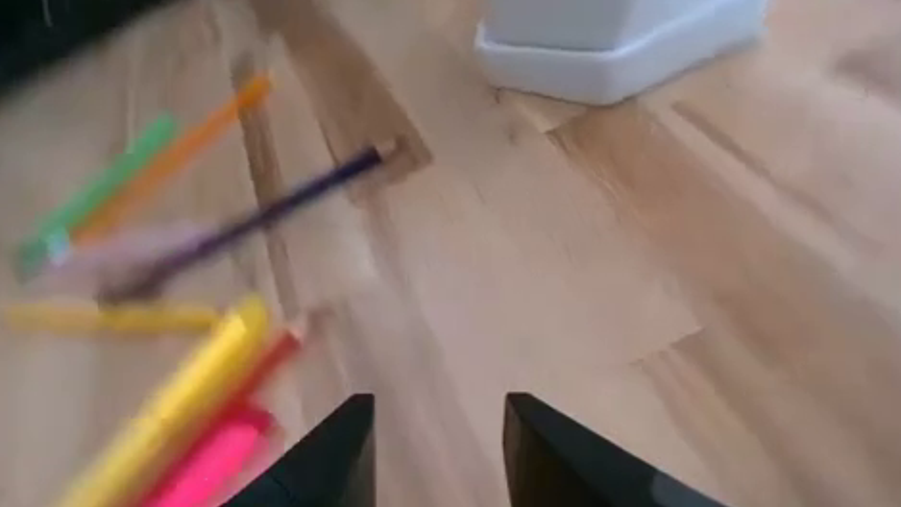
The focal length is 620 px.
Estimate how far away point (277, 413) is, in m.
0.227
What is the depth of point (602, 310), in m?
0.200
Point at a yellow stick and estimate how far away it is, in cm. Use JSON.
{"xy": [160, 433], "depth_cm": 23.9}
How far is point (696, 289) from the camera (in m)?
0.192
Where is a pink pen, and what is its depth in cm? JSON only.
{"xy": [181, 496], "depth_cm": 20.7}
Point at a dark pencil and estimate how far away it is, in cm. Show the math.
Pixel: (139, 289)
Opposite edges: (110, 303), (398, 142)
Apparent span = sqrt((398 - 110)**2 + (303 - 142)**2) = 330 px
Actual span ~ 16.5 cm
Depth = focal length * actual span / apparent span = 620 * 16.5 / 330 = 31.0 cm
